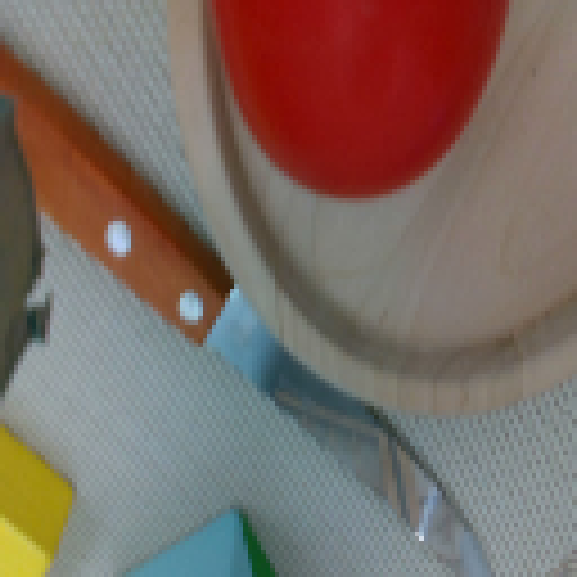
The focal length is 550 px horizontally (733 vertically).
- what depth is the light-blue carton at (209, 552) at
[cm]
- 16.6 cm
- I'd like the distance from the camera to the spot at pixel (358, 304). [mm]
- 137 mm
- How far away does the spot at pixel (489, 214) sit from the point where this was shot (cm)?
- 12.9 cm
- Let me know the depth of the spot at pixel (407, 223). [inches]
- 5.1 in
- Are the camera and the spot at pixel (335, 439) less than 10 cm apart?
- no
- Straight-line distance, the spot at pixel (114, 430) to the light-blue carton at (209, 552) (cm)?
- 3.9 cm
